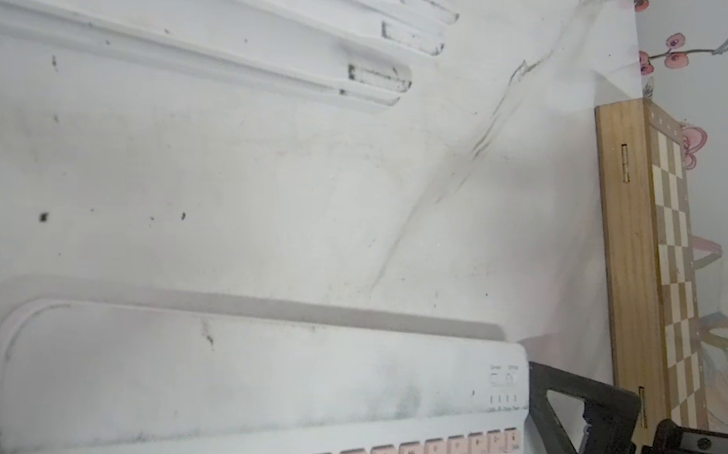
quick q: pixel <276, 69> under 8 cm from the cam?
no
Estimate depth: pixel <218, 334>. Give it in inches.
around 5.1 in
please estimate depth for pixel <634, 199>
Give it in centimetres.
around 42.5 cm
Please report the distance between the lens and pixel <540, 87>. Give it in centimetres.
around 35.2 cm
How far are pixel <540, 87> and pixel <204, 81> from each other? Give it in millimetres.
around 264 mm
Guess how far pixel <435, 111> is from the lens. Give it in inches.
around 9.5 in
